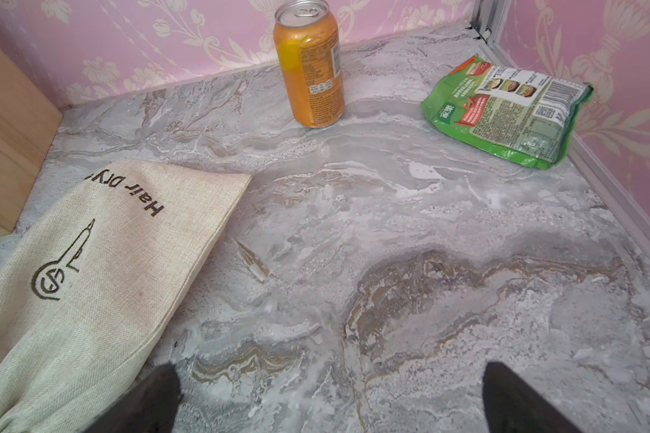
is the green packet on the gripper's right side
Yep.

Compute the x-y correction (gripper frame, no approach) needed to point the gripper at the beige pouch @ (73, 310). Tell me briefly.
The gripper should go 16 cm left and 6 cm down.

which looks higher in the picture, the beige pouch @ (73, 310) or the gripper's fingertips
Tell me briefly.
In the picture, the beige pouch @ (73, 310) appears higher than the gripper's fingertips.

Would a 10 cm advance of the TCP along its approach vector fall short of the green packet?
Yep.

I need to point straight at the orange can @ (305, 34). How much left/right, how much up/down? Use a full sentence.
Aiming the tool tip at the orange can without moving forward requires 2 cm left and 9 cm up.

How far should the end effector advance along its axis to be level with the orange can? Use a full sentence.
The gripper's remaining advance to be level with the orange can is 26 cm.

